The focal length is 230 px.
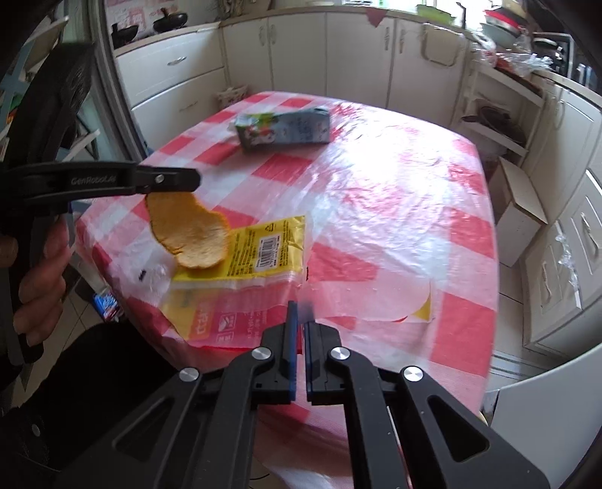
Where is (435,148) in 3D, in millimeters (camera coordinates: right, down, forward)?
(211, -162, 293)

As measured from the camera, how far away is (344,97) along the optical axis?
111.7 centimetres

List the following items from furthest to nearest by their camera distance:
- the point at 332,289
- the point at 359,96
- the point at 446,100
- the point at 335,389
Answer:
1. the point at 359,96
2. the point at 446,100
3. the point at 332,289
4. the point at 335,389

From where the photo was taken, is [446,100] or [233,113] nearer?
[233,113]

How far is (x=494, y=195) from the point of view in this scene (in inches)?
28.52

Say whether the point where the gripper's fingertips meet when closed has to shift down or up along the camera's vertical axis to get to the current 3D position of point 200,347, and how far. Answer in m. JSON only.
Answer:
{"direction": "down", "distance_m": 0.026}

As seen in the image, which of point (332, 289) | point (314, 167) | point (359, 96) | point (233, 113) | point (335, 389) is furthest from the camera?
point (359, 96)

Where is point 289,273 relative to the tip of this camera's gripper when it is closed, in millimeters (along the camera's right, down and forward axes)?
(-8, -23, 16)

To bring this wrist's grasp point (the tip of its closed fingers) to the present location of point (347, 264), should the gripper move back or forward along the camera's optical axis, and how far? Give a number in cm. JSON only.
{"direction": "forward", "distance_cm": 4.3}

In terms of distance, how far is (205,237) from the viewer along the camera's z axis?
16.6cm

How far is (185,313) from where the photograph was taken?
14.6cm

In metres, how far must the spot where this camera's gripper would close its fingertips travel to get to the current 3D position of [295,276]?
0.03

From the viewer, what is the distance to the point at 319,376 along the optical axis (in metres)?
0.07

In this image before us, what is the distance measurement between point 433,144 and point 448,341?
0.31 metres

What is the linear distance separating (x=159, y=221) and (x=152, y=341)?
0.325 ft

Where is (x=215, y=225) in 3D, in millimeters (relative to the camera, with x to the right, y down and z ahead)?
(-66, -20, 169)

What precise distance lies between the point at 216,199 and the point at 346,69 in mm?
1251

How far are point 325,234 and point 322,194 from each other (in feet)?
0.18

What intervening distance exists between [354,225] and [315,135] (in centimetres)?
15.6

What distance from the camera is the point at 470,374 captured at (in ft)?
0.35

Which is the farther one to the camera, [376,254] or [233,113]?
[233,113]

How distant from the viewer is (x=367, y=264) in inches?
6.76

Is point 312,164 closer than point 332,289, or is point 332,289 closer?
point 332,289

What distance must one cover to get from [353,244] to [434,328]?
91 millimetres

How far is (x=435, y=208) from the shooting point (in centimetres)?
21.0

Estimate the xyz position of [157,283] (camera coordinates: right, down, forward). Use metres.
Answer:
(-0.118, 0.027, 0.163)

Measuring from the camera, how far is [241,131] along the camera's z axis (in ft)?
0.84
